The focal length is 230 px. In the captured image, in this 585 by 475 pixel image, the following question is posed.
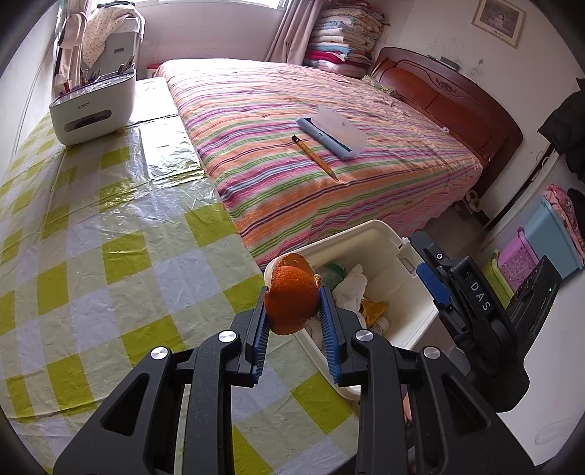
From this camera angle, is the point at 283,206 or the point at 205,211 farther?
the point at 283,206

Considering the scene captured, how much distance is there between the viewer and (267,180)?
1.081ft

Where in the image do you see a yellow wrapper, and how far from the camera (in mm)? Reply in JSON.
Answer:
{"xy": [373, 311], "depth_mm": 354}

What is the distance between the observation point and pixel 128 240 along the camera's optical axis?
0.21 meters

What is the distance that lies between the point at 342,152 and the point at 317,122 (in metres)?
0.12

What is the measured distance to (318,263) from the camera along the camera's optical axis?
0.944 ft

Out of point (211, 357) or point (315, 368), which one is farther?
point (315, 368)

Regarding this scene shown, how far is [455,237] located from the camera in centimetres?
129.5

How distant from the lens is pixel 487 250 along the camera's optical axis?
104.0 cm

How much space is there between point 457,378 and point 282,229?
0.28 metres

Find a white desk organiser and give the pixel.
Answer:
(91, 106)

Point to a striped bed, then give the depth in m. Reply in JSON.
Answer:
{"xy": [311, 146], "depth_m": 0.413}

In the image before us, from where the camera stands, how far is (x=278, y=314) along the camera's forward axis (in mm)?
98

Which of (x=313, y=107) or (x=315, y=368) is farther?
(x=313, y=107)

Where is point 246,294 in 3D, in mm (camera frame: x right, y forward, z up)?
(-46, 211, -53)

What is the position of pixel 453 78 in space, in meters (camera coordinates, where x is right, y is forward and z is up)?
(1.486, 1.266, 1.501)

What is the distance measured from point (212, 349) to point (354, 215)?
1.317ft

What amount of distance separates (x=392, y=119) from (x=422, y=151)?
33.9 centimetres

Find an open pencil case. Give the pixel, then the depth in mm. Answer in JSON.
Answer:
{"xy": [333, 135], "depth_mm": 450}

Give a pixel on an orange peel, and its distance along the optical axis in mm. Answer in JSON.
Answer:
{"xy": [291, 294], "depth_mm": 99}

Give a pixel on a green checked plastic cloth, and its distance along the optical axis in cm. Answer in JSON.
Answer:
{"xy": [110, 256], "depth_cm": 18.7}

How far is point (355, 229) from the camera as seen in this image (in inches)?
11.69

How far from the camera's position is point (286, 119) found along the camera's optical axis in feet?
1.58
